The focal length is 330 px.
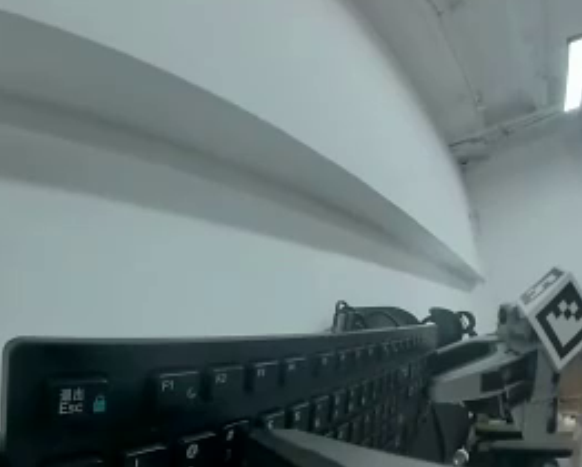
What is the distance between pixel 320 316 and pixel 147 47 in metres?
0.76

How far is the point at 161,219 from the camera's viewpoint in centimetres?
55.6

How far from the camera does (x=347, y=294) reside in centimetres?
111.3

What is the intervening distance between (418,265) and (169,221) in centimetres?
175.0

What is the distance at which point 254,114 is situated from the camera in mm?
592

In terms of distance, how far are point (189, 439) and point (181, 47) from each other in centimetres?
52.5

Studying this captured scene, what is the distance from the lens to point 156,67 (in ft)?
1.40

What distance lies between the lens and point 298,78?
77.9cm

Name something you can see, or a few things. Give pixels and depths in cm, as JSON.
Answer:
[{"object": "wall shelf", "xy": [136, 136], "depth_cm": 55.2}]

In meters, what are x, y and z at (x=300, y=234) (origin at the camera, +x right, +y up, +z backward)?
(0.027, -0.003, -0.951)

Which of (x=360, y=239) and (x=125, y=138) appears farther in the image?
(x=360, y=239)

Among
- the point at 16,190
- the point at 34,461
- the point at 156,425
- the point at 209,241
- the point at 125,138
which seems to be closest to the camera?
the point at 34,461

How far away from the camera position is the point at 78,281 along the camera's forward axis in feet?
1.30

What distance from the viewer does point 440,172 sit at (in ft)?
7.55

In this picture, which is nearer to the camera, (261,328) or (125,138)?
(125,138)

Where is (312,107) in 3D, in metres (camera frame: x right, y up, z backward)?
(0.058, 0.283, -0.794)

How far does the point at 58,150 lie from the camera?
41.8 centimetres

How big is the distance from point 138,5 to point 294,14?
0.58 metres
